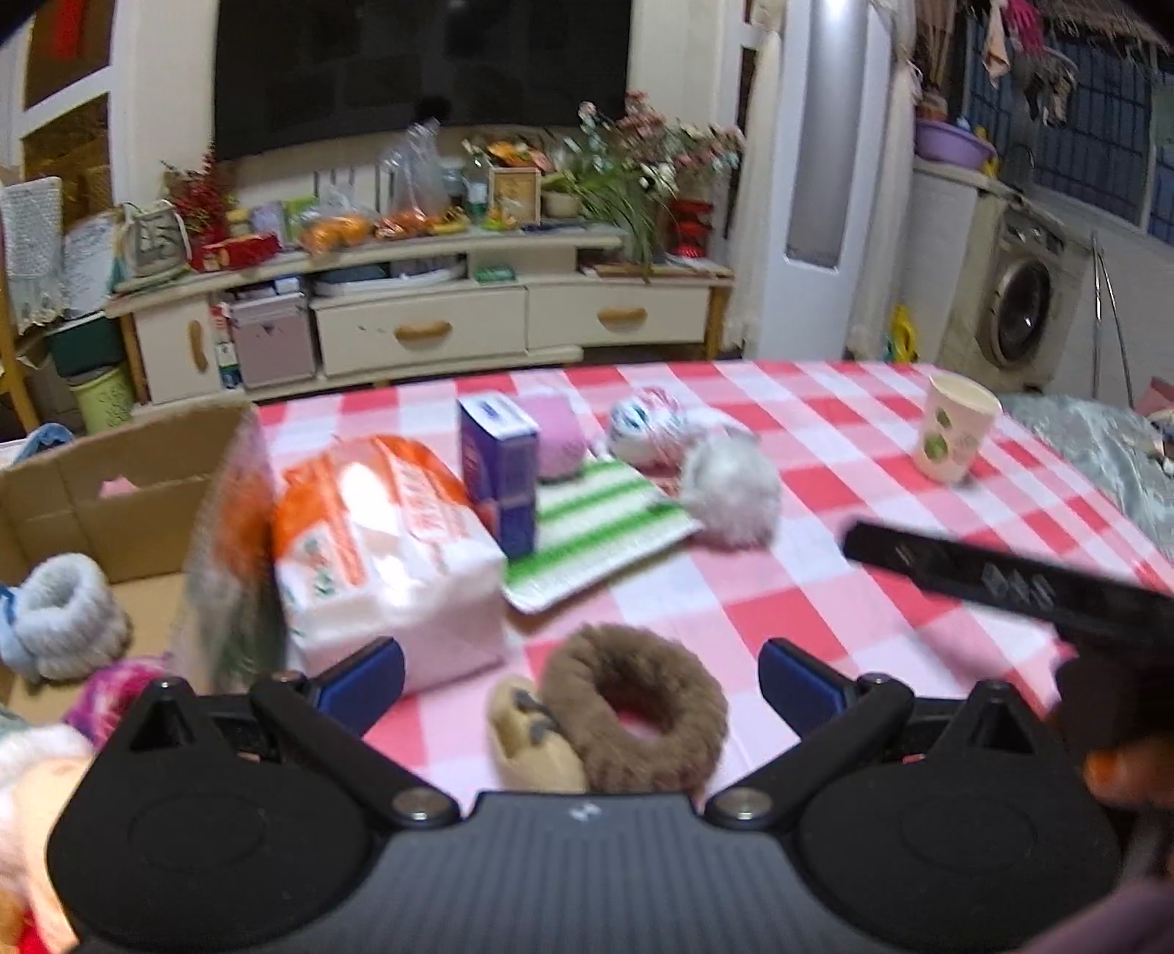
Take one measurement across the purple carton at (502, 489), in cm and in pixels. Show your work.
Real size ≈ 7.9 cm
Edge pixels: (497, 393), (506, 556)
Size in the image = √((506 - 497)² + (556 - 393)²) = 163 px
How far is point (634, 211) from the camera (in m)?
1.316
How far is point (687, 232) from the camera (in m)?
1.503
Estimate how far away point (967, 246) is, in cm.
136.3
